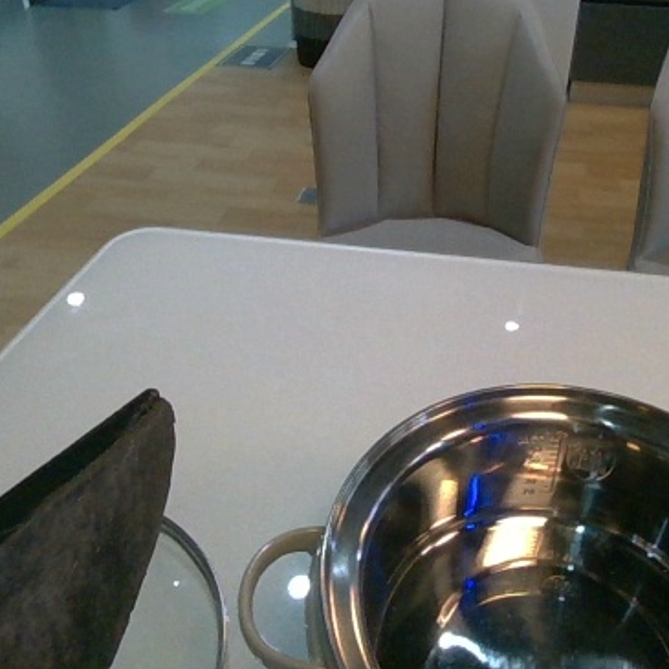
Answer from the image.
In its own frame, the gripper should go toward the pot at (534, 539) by 68 millimeters to the right and 282 millimeters down.
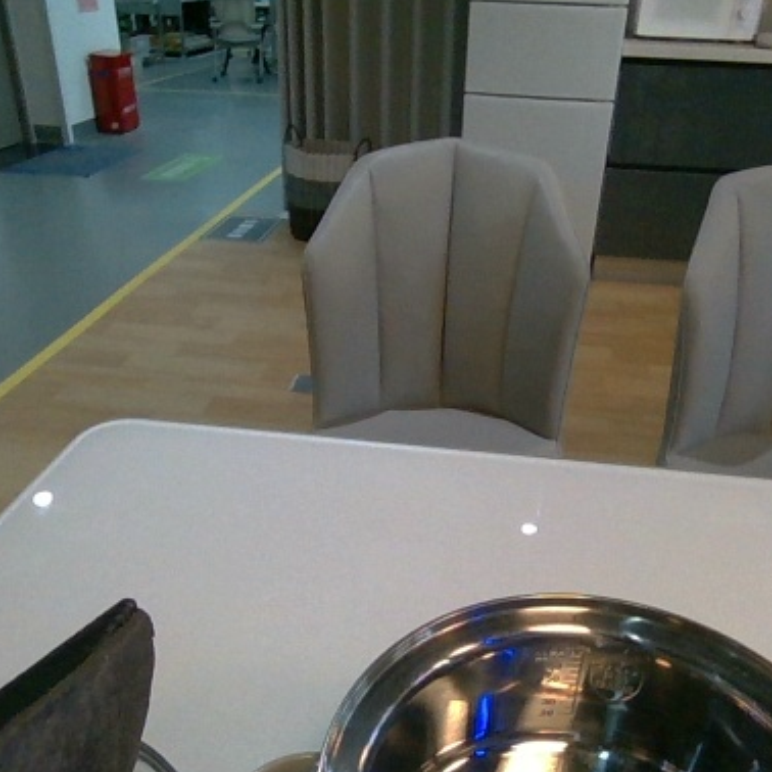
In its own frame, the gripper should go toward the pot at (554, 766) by 68 millimeters to the right and 281 millimeters down.
